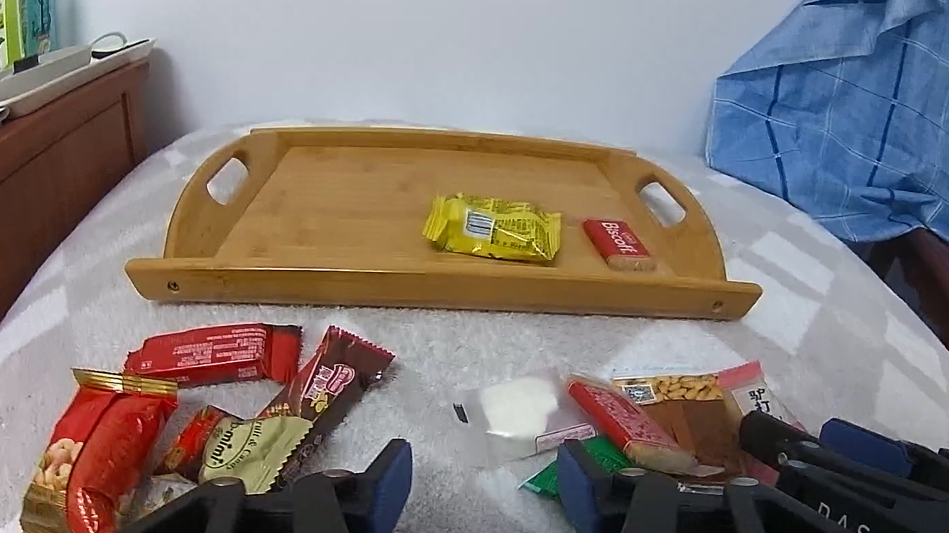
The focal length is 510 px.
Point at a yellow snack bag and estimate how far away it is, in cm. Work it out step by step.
Pixel: (462, 223)
Opposite edges: (427, 219), (560, 237)
Size in pixels = sqrt((560 - 427)^2 + (237 - 219)^2) = 134 px
Physical size: about 8.4 cm
Depth = focal length * physical size / size in pixels = 510 * 8.4 / 134 = 32.0 cm
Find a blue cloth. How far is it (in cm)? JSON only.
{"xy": [887, 106], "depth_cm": 56.2}
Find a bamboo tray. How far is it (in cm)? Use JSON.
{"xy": [325, 217], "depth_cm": 33.7}
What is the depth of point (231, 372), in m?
0.218
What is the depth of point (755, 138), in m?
0.654
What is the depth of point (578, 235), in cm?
35.3
